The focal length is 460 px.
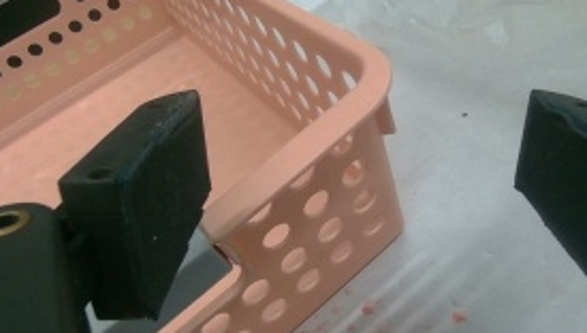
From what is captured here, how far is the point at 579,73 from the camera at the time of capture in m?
0.201

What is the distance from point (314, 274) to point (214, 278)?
38 millimetres

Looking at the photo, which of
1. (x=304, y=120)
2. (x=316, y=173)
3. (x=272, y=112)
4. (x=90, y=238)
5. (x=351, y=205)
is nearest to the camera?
(x=90, y=238)

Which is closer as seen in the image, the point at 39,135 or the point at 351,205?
the point at 351,205

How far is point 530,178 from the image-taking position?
10.2cm

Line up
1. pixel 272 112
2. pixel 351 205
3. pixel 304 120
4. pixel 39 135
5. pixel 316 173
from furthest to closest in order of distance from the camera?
1. pixel 39 135
2. pixel 272 112
3. pixel 304 120
4. pixel 351 205
5. pixel 316 173

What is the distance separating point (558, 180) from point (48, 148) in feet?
0.999

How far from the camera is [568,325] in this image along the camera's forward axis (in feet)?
0.460

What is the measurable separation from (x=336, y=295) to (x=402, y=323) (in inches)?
1.08

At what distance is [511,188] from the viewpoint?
0.583 ft

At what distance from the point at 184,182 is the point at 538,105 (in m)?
0.079

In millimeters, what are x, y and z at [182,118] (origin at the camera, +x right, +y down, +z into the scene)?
(-23, -10, 101)

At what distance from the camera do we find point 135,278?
82mm

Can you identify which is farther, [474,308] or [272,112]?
[272,112]

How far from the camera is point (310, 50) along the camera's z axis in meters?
0.156

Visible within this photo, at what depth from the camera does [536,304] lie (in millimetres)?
148

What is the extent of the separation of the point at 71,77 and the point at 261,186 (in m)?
0.281

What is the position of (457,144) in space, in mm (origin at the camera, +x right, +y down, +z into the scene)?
(74, -10, 201)

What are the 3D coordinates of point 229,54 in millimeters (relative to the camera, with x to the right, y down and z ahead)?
(-36, -64, 265)

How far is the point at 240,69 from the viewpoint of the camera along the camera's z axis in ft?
0.865

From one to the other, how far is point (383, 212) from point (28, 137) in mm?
268

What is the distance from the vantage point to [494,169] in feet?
0.611

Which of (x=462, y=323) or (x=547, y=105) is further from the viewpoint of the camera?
(x=462, y=323)
